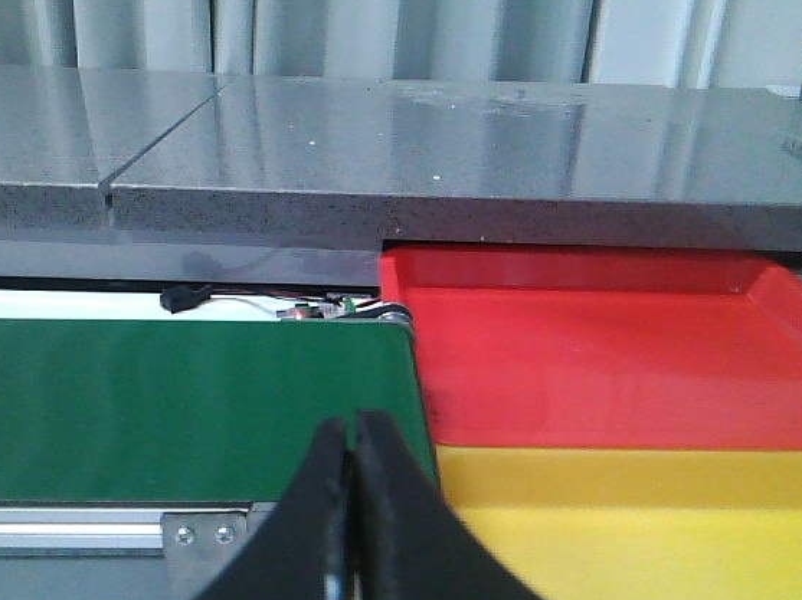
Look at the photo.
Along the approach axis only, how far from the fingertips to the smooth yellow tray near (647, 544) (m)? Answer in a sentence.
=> Along where the gripper points, the separation between its tips and the smooth yellow tray near (647, 544) is 0.187 metres.
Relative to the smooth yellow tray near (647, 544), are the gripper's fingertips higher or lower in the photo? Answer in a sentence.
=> The gripper's fingertips are higher in the photo.
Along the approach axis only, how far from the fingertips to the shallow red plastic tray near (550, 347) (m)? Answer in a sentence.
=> Along where the gripper points, the separation between its tips and the shallow red plastic tray near (550, 347) is 0.374 metres.
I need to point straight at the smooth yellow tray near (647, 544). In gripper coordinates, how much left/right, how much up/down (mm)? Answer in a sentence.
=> The alignment correction needed for the smooth yellow tray near (647, 544) in the end effector's frame is 144 millimetres to the right and 177 millimetres down.
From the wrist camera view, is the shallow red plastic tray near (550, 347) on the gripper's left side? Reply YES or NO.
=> NO.
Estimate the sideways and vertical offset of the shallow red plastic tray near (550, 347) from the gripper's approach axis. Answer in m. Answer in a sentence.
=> The sideways and vertical offset from the gripper's axis to the shallow red plastic tray near (550, 347) is 0.144 metres to the right and 0.161 metres down.
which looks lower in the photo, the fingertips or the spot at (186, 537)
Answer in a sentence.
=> The spot at (186, 537) is lower in the photo.
